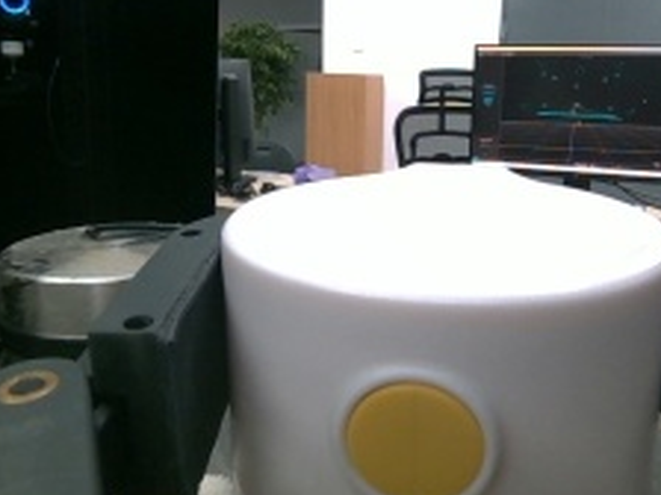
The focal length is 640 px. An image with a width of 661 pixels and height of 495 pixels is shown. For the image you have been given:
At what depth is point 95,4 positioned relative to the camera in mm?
1358

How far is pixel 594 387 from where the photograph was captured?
0.239 feet

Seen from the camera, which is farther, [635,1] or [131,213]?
[635,1]

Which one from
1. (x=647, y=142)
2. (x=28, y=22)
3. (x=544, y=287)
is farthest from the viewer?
(x=647, y=142)

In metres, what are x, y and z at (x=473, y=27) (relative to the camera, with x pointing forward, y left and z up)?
(4.092, -0.938, 1.440)

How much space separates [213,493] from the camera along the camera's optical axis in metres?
0.246

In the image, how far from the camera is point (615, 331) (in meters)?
0.072

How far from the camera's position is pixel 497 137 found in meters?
1.798

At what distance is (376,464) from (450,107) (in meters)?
2.661

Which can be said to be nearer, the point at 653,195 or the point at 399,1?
the point at 653,195

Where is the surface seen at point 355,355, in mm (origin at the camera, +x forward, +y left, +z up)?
(72, -3, -12)

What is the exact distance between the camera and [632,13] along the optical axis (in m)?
3.680

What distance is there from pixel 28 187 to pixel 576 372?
5.045ft

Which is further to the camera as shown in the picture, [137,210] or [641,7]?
[641,7]

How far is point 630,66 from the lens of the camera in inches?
63.45

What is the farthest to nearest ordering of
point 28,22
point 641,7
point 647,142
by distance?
1. point 641,7
2. point 647,142
3. point 28,22

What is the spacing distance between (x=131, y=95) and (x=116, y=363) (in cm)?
148.7

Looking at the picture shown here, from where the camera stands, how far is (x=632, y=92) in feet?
5.322

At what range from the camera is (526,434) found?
2.82 inches

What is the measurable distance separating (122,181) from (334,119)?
7.991ft

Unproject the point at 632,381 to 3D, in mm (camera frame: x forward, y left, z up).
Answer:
(76, -37, -16)

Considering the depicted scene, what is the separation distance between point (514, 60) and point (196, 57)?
861 mm

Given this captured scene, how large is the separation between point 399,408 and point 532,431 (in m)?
0.015
